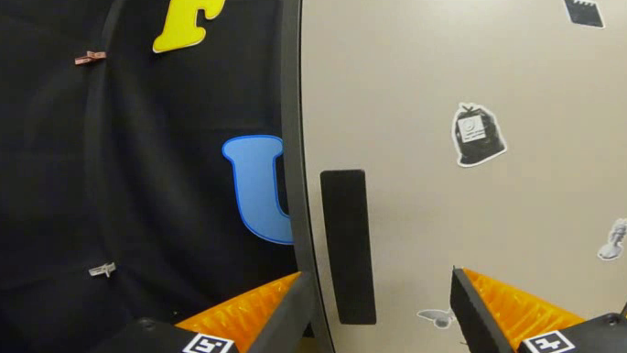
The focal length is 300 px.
<question>Looking at this photo, what's the depth of the surface at (x=242, y=141), in centimeters?</question>
<answer>70.8 cm</answer>
<question>Does the surface at (x=297, y=145) appear deeper in the image than the surface at (x=275, y=104)? Answer yes or no.</question>
<answer>No</answer>
<question>Which object, the surface at (x=202, y=86) or the surface at (x=306, y=41), has more distance to the camera?</question>
<answer>The surface at (x=202, y=86)</answer>
<question>For the log: distance between the surface at (x=275, y=104) and the surface at (x=202, y=86), in centimeters?</question>
<answer>20.8 cm</answer>
<question>So is the surface at (x=165, y=261) further from the camera than 39 cm, would you say? Answer yes or no.</question>
<answer>Yes</answer>
<question>depth from camera for the surface at (x=291, y=18)
(in centimeters)</question>
<answer>21.5 cm</answer>
<question>I want to know how far the surface at (x=291, y=18) is from the surface at (x=306, y=41). (in centimeters)</question>
<answer>3.0 cm</answer>
